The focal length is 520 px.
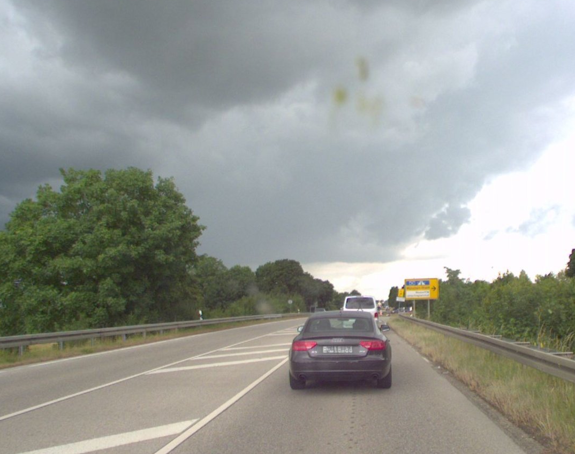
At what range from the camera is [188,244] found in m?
30.3

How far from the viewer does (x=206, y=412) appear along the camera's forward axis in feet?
24.0

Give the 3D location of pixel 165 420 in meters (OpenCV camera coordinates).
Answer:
(-1.60, 2.56, 6.88)

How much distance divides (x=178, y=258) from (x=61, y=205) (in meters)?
6.42

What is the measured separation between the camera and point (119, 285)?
28932 millimetres

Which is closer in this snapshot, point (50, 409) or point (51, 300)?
point (50, 409)

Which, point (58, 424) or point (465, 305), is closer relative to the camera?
point (58, 424)

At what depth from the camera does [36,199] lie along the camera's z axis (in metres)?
31.2

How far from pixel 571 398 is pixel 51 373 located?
1116 centimetres

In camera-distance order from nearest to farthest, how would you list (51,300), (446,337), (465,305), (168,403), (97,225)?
1. (168,403)
2. (446,337)
3. (465,305)
4. (51,300)
5. (97,225)

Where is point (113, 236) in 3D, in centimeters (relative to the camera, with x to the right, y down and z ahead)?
(-856, 64, 2744)

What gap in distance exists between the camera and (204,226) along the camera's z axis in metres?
32.5

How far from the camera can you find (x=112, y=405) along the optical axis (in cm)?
809

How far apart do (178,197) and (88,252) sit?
684cm

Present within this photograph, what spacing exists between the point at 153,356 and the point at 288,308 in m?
59.7

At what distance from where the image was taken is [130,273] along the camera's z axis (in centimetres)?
3120

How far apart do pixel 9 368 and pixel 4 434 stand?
8038mm

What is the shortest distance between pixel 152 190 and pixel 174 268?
4.51 m

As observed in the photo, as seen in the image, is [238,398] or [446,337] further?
[446,337]

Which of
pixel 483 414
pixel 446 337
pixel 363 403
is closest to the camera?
pixel 483 414

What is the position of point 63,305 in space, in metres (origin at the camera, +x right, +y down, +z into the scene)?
(-10.62, 3.89, 26.22)

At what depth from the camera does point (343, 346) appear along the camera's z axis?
8324 mm

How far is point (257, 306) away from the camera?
5613 centimetres
